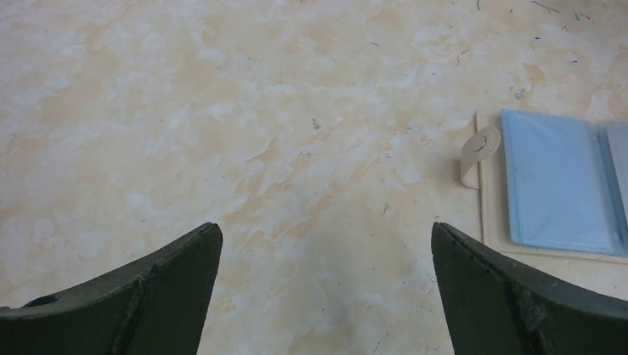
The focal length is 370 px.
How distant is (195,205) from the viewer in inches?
9.92

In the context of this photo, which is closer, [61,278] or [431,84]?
[61,278]

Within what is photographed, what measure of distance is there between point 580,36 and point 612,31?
0.027 m

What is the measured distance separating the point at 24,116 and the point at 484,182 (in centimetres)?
35.3

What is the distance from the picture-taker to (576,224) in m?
0.215

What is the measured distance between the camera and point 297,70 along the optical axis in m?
0.297

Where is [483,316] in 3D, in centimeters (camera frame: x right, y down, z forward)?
(4.6, 3.8, 9.7)

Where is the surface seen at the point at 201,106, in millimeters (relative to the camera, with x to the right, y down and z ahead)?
(-87, -55, 288)

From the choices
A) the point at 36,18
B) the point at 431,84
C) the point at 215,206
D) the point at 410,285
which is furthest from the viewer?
the point at 36,18

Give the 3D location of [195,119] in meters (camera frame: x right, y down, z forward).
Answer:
(-0.090, -0.044, 0.283)

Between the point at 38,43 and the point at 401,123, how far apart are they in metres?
0.324

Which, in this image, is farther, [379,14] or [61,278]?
[379,14]

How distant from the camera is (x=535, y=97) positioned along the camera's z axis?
27.0cm

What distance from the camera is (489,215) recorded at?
232mm

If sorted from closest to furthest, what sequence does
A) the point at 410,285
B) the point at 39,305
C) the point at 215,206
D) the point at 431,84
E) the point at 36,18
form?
the point at 39,305 < the point at 410,285 < the point at 215,206 < the point at 431,84 < the point at 36,18

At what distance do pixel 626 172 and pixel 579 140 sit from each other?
34 millimetres

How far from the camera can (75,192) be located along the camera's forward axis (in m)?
0.263

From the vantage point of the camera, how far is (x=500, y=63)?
0.286 metres

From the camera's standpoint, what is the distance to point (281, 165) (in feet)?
0.855

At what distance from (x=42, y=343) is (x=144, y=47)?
314mm

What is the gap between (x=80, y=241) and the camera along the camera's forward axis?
247 millimetres

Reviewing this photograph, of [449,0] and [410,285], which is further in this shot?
[449,0]

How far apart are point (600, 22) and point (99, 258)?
16.62 inches
